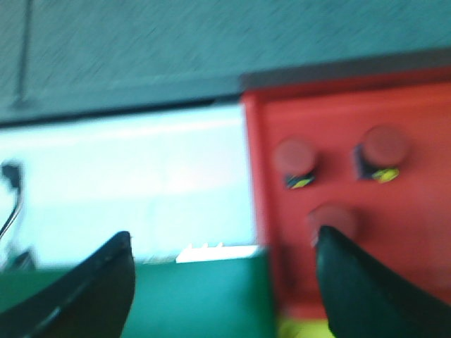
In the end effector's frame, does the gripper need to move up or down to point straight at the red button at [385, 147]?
down
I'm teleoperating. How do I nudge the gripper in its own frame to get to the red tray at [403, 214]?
right 17.2 cm, then down 9.9 cm, then forward 20.7 cm
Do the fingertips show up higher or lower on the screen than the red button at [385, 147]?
lower
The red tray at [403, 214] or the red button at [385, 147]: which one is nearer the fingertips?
the red button
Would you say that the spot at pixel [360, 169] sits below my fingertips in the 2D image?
no
